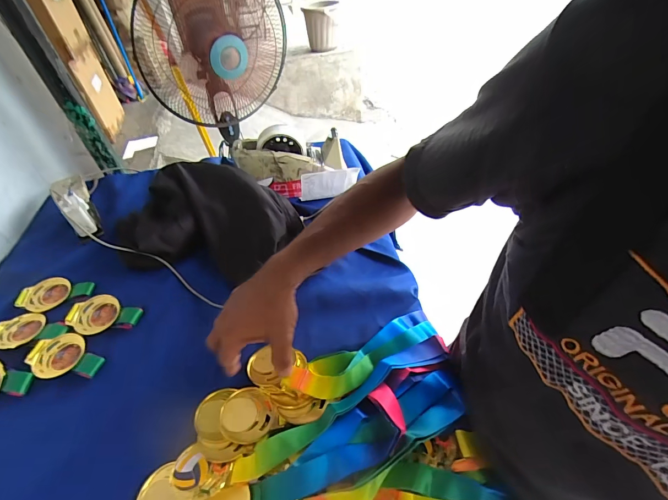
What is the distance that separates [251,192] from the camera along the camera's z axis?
0.561 meters

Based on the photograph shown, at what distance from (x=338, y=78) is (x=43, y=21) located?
164.1 centimetres

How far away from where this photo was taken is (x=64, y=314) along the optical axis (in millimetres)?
501

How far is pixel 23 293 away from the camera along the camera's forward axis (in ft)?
1.695

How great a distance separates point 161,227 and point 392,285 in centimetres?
38.0

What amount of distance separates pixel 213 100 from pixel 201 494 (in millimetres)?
1008

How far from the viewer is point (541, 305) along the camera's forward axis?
0.230m

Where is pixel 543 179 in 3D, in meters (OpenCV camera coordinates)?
(0.130, -0.044, 0.215)

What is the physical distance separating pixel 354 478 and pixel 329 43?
247.1cm

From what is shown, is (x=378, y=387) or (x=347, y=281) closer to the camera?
(x=378, y=387)

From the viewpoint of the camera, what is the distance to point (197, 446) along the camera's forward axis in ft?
1.189

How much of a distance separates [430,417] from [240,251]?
1.163ft

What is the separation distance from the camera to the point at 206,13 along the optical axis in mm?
831

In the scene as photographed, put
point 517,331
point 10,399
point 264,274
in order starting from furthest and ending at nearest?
point 10,399
point 264,274
point 517,331

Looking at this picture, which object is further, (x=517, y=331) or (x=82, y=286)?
(x=82, y=286)

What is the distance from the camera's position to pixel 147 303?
0.503 m

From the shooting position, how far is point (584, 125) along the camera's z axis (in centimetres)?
19.6

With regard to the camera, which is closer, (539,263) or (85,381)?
(539,263)

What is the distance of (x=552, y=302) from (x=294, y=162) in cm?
49.9

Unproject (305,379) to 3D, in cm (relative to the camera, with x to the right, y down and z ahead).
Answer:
(-3.4, 15.3, 39.7)

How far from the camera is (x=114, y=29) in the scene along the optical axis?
201.1 centimetres

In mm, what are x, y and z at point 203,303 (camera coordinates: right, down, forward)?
(-196, 80, 501)

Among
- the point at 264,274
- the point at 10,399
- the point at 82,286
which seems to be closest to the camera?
the point at 264,274
